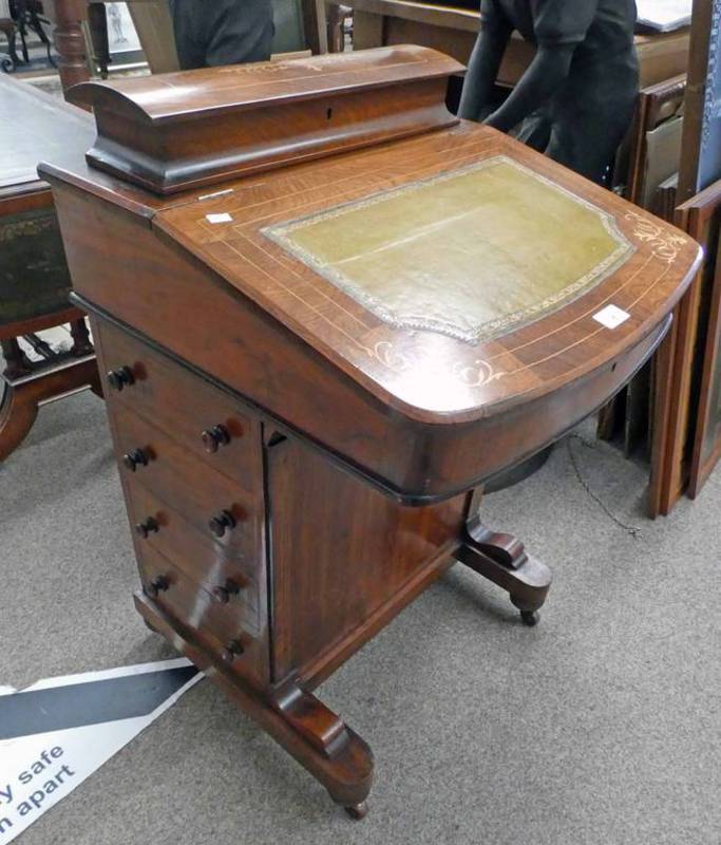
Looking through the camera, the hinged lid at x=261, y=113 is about 1.28 metres away.
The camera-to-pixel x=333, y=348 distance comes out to 1.07 metres.
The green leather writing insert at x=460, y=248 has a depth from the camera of 1.23 metres.
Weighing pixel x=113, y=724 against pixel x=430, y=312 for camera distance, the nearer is pixel x=430, y=312.
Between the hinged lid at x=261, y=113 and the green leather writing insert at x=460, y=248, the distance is 0.28 metres.
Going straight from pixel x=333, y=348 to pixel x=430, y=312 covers 0.12 metres.
